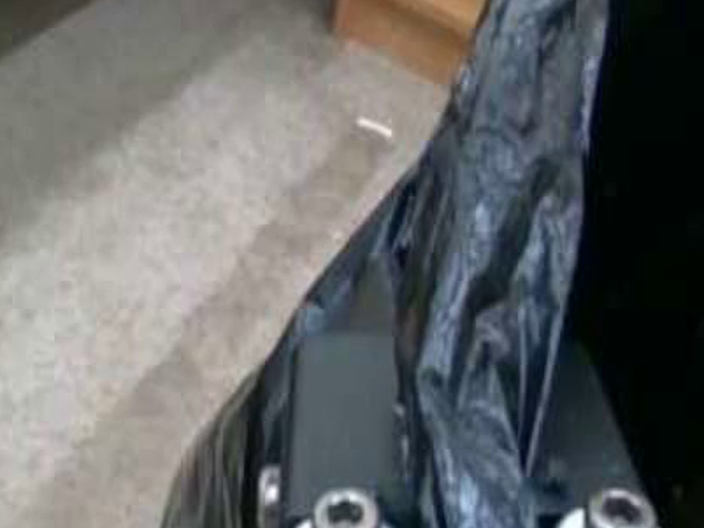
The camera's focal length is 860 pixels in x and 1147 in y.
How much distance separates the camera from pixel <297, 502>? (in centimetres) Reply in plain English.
Pixel <297, 502> sits 9.7 centimetres from the camera.
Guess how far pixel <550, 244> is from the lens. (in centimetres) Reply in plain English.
Measured from the camera, pixel <550, 244> is 11.2 centimetres away.
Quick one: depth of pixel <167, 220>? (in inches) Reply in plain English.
In camera coordinates, pixel <167, 220> has a depth of 28.1 inches.
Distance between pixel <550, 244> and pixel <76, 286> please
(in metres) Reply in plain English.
The distance of pixel <550, 244> from pixel <76, 286> is about 0.576 metres.
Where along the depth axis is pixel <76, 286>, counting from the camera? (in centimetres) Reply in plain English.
In this image, the depth of pixel <76, 286> is roughly 63.9 centimetres.
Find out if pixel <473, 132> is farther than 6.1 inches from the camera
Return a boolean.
False
